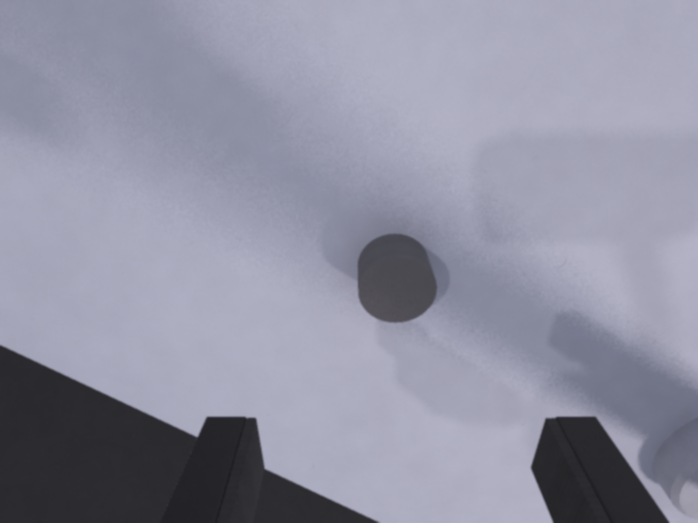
The extra depth of pixel x=307, y=248 over pixel x=511, y=11 is 1.8 inches.
The z-distance from the camera to pixel x=523, y=154 is 6.4 inches.
From where the picture was taken, the cylinder at x=396, y=279 is about 6.6 inches away.
In the depth comparison of pixel x=140, y=122 and pixel x=441, y=419, the closer one is pixel x=140, y=122.
